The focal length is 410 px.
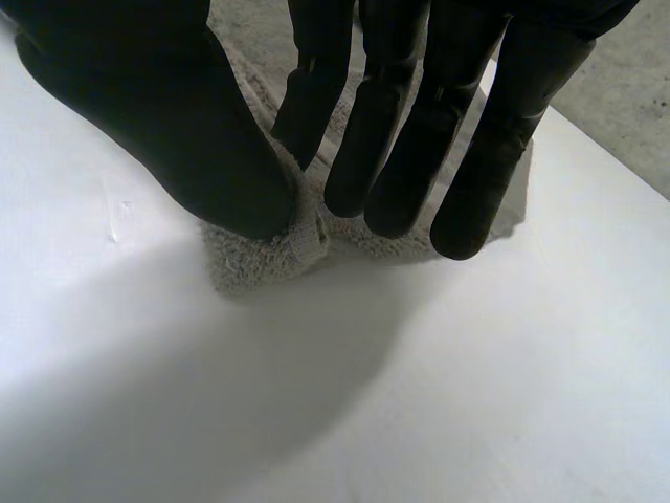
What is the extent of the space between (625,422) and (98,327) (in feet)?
1.102

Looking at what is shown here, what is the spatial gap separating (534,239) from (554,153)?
0.170 meters

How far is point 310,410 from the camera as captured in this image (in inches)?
8.39

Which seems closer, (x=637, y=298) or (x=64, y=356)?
(x=64, y=356)

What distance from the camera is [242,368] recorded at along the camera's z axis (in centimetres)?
21.4

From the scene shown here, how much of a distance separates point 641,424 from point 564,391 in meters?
0.062

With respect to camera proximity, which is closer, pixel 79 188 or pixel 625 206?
pixel 79 188

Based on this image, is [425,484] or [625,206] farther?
[625,206]

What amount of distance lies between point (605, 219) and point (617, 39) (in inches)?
10.73

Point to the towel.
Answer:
(262, 252)

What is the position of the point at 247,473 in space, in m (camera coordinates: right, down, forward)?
(-0.039, 0.104, 0.189)

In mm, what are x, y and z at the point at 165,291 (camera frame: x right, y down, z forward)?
(-89, 24, 221)

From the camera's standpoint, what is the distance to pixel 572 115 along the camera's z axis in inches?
22.52

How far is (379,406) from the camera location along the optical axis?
226 mm

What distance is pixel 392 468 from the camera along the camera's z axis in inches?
8.30

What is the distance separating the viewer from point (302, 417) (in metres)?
0.210

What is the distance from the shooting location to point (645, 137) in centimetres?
52.4

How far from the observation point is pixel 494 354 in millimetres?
271
